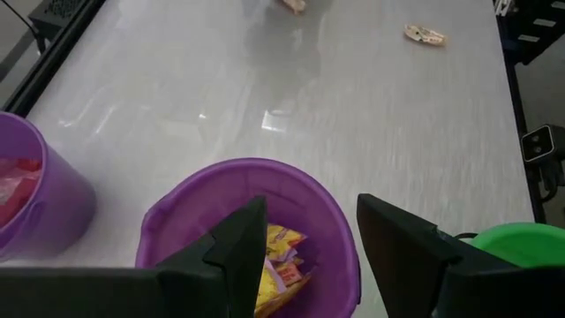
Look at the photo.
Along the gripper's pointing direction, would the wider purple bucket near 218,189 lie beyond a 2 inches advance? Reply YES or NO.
YES

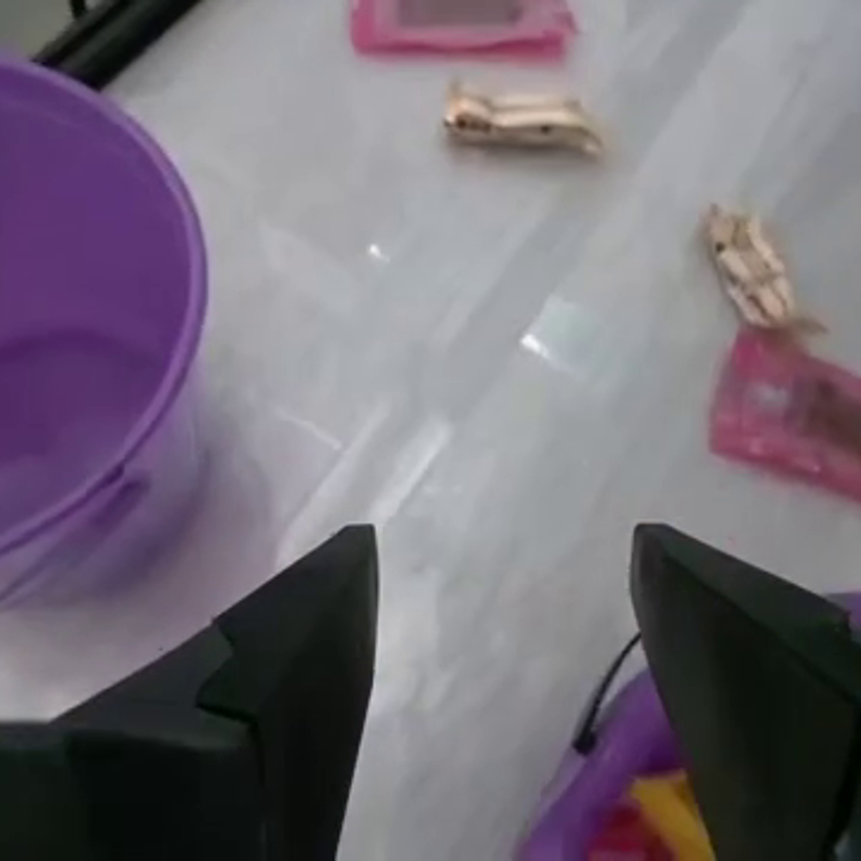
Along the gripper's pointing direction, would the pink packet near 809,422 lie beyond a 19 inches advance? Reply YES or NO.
NO

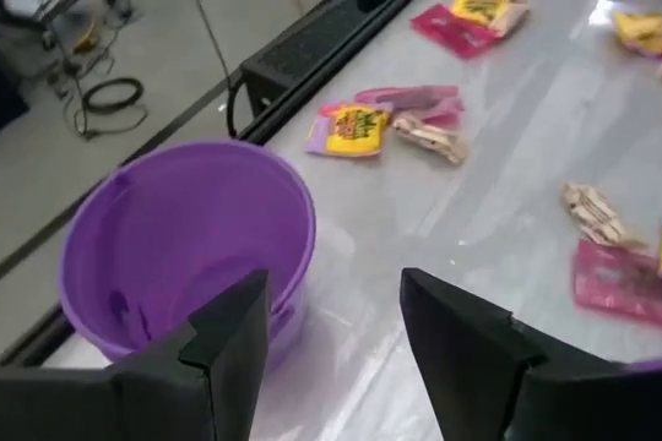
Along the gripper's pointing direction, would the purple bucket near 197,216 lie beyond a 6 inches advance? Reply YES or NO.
YES

